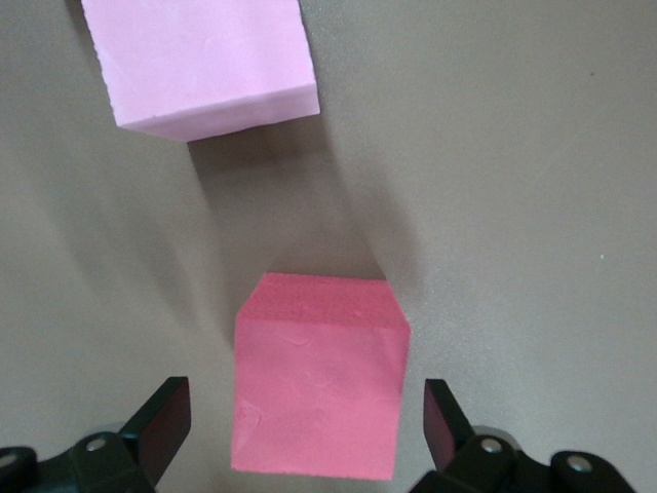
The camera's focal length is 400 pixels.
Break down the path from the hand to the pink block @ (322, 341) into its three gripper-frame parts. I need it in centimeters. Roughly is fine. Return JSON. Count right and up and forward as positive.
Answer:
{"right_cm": 1, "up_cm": 3, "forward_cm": -3}
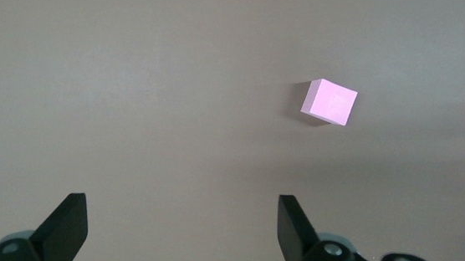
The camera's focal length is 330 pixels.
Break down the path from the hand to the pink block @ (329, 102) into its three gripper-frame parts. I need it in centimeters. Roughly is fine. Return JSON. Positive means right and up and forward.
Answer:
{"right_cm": 22, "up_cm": 1, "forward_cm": 38}
